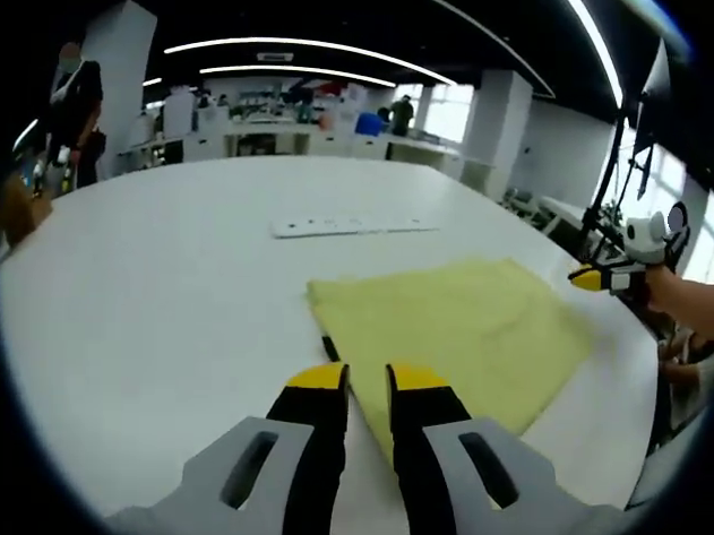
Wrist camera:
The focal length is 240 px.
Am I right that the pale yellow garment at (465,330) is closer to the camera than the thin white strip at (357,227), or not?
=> Yes.
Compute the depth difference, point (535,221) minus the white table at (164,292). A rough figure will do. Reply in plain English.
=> The extra depth of point (535,221) over the white table at (164,292) is 177 centimetres.
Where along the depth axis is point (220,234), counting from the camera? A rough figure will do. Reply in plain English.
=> Point (220,234) sits 31 centimetres from the camera.
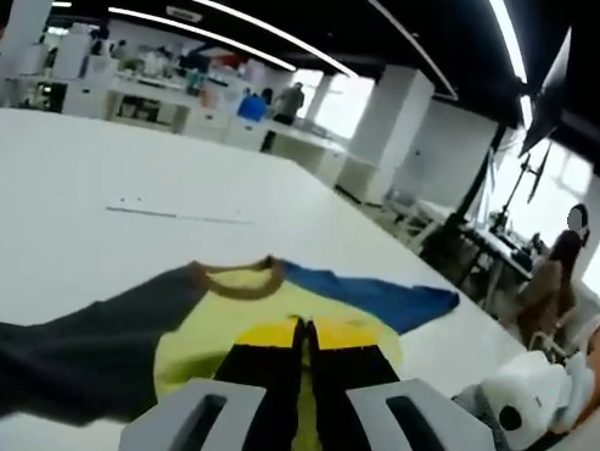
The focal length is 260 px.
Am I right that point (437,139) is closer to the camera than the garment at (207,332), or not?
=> No.
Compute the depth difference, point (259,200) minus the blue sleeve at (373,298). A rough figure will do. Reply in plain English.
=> The extra depth of point (259,200) over the blue sleeve at (373,298) is 20 centimetres.
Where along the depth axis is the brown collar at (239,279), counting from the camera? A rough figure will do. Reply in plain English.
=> The brown collar at (239,279) sits 32 centimetres from the camera.
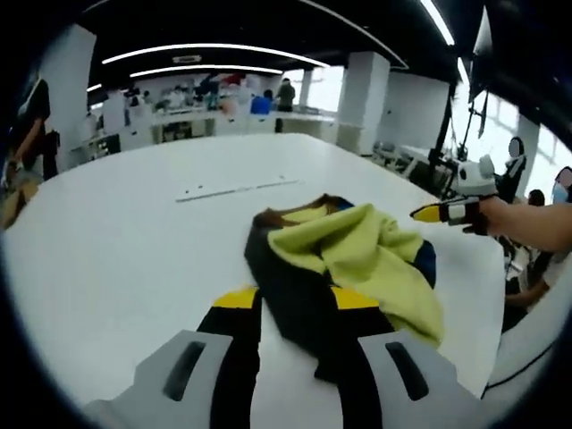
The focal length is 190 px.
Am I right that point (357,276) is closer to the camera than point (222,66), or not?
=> Yes.
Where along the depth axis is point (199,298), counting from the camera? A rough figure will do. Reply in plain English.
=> Point (199,298) sits 17 centimetres from the camera.
